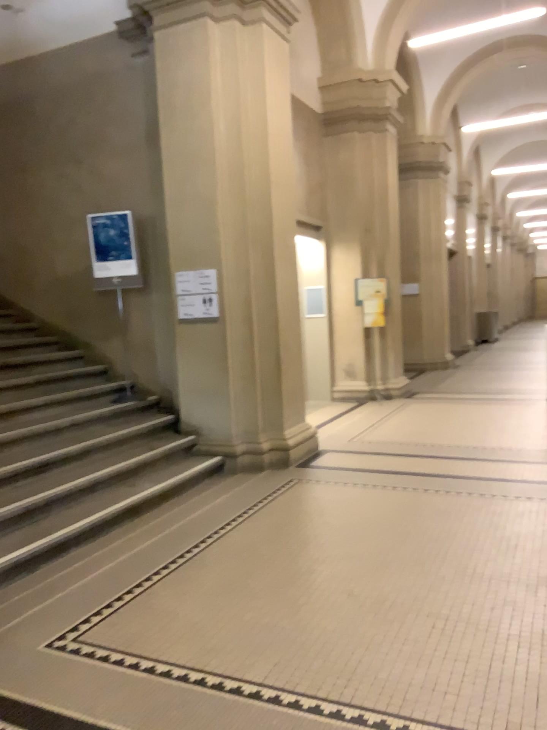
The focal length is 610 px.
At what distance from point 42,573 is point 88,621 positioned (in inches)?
25.9

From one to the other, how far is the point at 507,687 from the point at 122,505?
2730 millimetres

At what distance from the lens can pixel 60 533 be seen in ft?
12.3

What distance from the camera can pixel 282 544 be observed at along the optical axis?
12.1 ft

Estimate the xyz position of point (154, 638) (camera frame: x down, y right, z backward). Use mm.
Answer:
(1217, -533, -2713)

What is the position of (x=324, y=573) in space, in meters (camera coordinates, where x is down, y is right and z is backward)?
(1.12, 0.27, -3.27)

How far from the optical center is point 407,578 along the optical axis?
3.15m

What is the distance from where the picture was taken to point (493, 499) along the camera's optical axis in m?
4.32

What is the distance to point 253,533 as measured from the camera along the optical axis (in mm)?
3914

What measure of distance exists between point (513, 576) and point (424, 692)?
1136 millimetres

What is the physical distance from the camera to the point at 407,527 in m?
3.86

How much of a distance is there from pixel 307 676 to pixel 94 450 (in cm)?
298

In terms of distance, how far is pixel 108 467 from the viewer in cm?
464

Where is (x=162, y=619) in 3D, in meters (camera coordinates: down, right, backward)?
(1.20, -0.53, -2.89)

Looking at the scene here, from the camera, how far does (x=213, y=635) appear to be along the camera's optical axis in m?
2.71

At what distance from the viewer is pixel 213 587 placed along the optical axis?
10.4 ft
